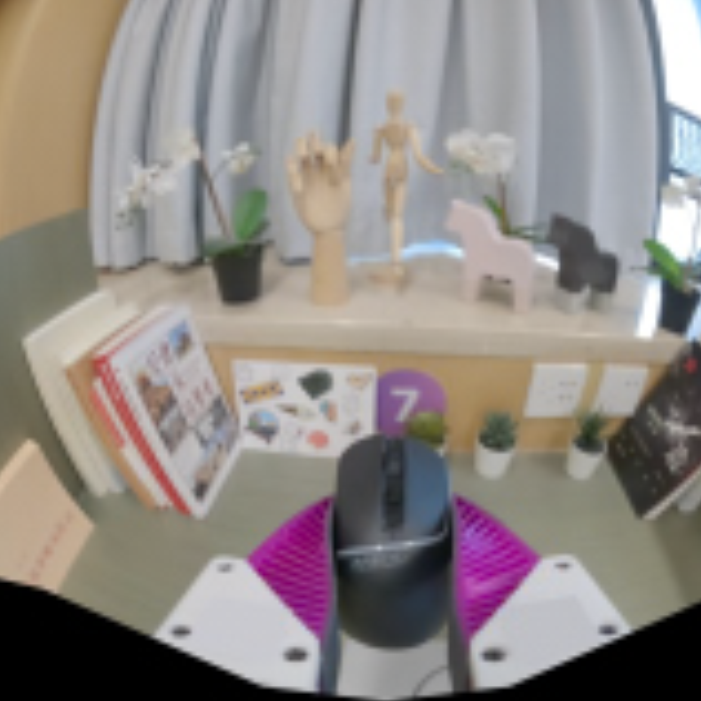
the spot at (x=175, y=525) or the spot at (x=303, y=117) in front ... spot at (x=175, y=525)
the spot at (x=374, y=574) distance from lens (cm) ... 12
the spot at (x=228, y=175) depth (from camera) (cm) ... 74
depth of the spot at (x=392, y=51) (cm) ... 64
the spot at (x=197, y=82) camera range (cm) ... 61
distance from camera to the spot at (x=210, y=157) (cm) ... 70
